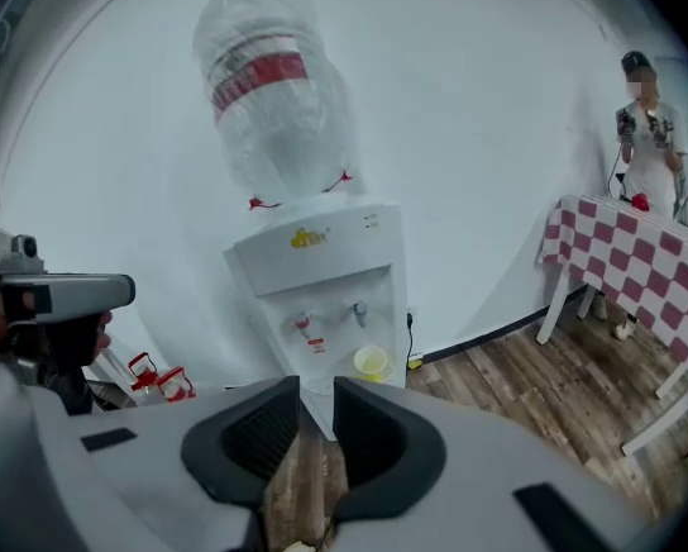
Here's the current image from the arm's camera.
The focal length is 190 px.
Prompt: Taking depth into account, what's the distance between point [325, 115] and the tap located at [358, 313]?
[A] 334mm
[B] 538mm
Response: A

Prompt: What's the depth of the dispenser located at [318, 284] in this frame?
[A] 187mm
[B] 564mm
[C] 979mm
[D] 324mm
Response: D

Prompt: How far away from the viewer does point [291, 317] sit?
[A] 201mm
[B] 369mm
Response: B

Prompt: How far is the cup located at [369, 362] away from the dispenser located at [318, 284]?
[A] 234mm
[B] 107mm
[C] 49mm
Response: A

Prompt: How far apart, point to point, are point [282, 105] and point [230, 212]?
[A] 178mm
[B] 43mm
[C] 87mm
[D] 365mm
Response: D

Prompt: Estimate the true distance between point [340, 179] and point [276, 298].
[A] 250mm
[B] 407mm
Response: A

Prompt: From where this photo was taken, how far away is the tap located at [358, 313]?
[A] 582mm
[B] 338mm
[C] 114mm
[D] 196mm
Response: B

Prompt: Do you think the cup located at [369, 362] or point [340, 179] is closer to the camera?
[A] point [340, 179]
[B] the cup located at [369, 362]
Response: A

